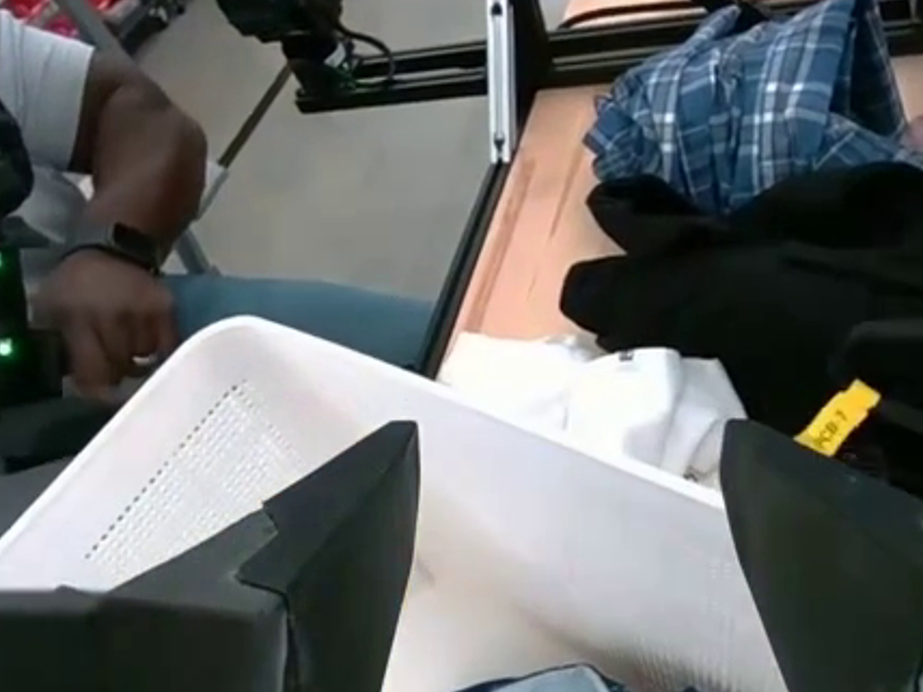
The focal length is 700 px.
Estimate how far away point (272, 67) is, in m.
2.82
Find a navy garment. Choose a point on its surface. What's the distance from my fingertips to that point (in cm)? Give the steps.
Where the fingertips would meet: at (571, 454), depth: about 10.9 cm
Navy garment: at (755, 106), depth: about 42.9 cm
Ahead = object depth - fingertip depth = 42.9 - 10.9 = 32.0 cm
Right of the fingertips: about 14.5 cm
Down from the fingertips: about -15.9 cm
Distance = sqrt(ahead^2 + right^2 + down^2) = sqrt(32.0^2 + 14.5^2 + (-15.9)^2) = 38.6 cm
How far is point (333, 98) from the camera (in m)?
0.76
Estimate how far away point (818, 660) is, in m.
0.08
